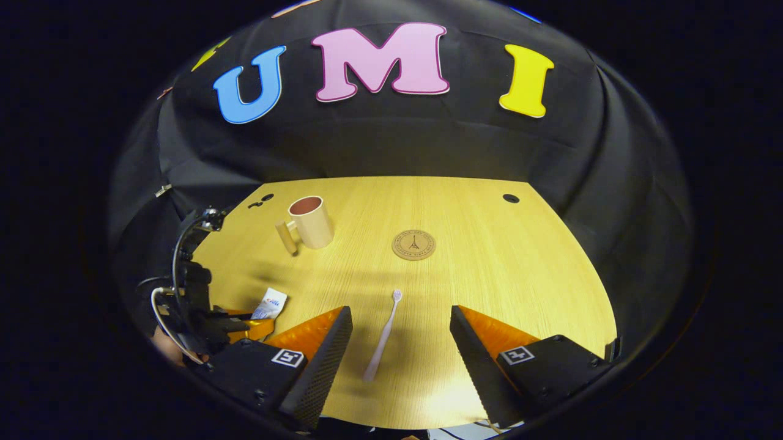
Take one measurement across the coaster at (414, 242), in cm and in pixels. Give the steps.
Physical size ≈ 9.0 cm
Edges: (393, 245), (435, 245)
Size in the image = 435 - 393 = 42 px
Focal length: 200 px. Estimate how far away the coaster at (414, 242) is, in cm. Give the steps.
Depth = focal length × physical size / size in the image = 200 × 9.0 / 42 = 42.9 cm
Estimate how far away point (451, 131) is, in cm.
50.4
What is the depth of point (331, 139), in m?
0.546
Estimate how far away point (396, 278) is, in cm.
34.7
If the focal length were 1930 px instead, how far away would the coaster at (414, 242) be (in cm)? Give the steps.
Depth = focal length × physical size / size in the image = 1930 × 9.0 / 42 = 413.6 cm
